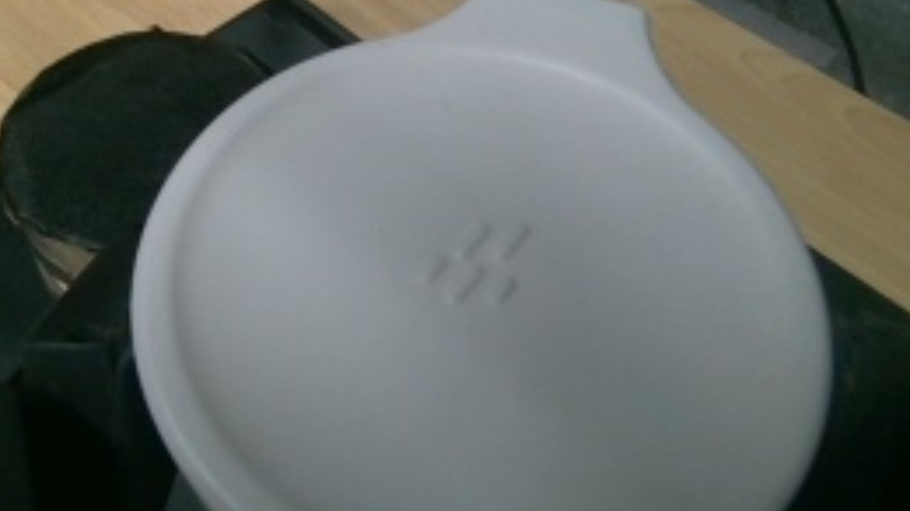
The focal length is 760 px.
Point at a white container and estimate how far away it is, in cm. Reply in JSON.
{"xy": [484, 344], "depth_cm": 5.5}
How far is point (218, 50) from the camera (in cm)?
15.8
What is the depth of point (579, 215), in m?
0.061
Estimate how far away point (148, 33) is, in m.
0.160
